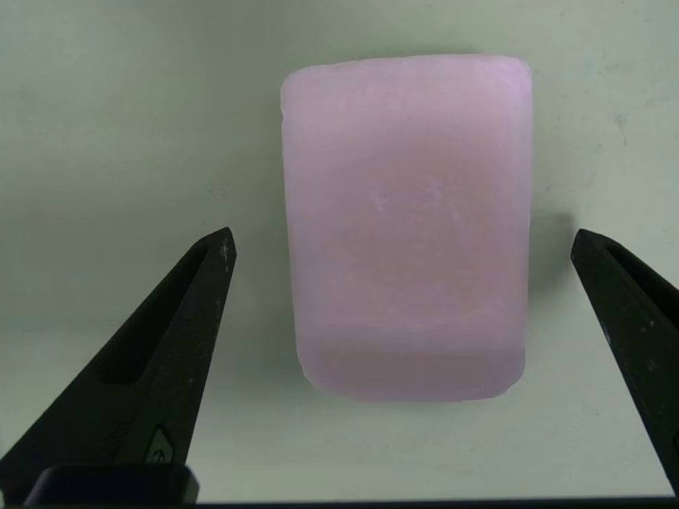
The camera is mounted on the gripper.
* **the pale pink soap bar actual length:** 85 millimetres
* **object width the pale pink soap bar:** 59 millimetres
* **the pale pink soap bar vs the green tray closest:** the pale pink soap bar
